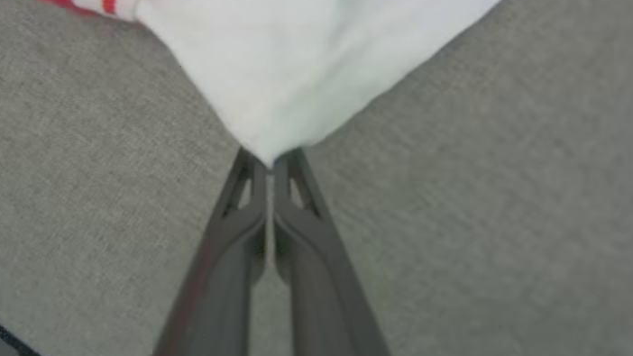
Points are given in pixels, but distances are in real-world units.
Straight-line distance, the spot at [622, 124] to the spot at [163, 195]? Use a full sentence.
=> The estimated distance from the spot at [163, 195] to the spot at [622, 124] is 150 mm.
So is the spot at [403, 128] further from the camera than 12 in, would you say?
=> no
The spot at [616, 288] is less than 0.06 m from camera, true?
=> no
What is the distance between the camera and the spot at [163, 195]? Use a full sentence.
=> The spot at [163, 195] is at a depth of 141 mm.
